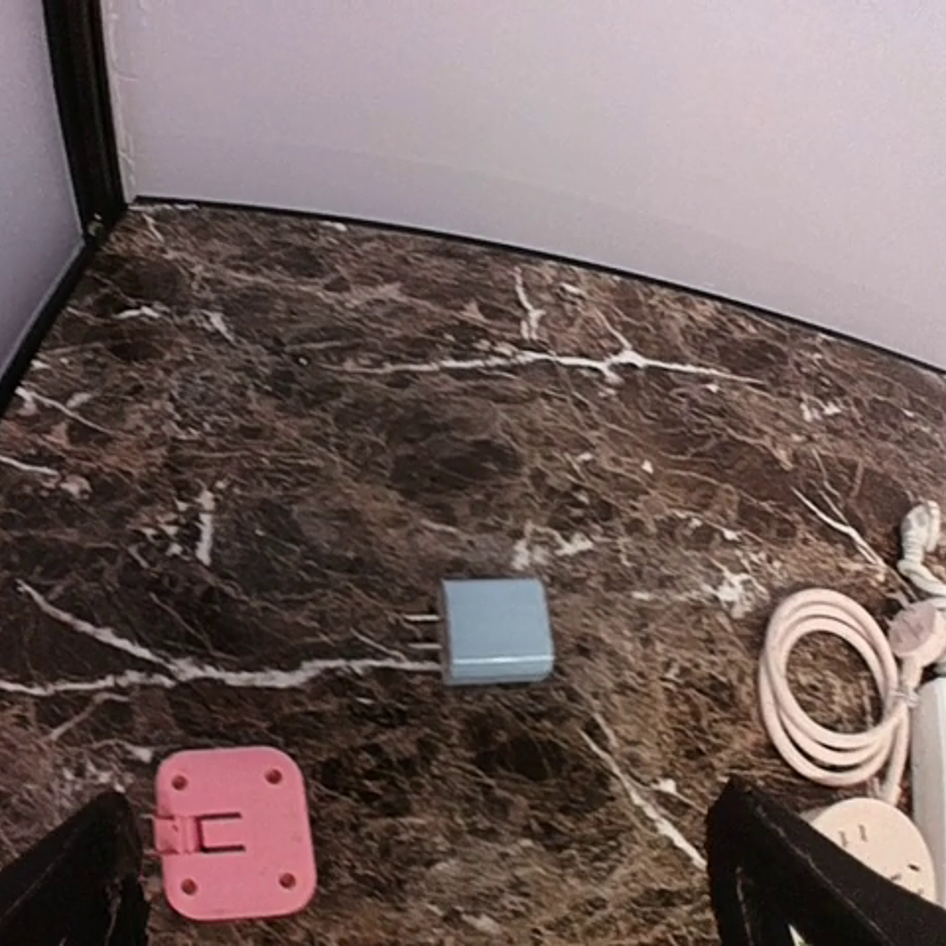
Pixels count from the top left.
the blue-grey plug physical width ... 4.5 centimeters.
proximity winner the pink flat adapter vs the blue-grey plug ... The pink flat adapter.
